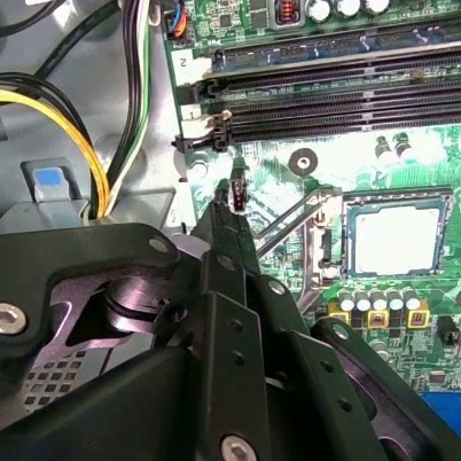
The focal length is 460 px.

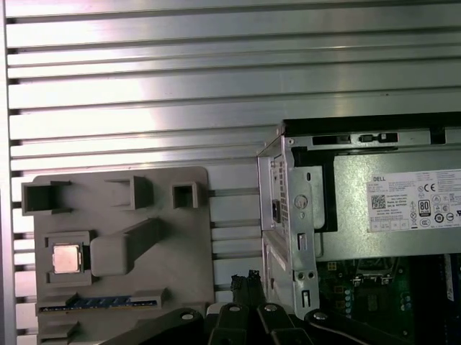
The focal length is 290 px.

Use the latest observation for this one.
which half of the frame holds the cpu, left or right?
Left
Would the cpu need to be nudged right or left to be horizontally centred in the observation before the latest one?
Left
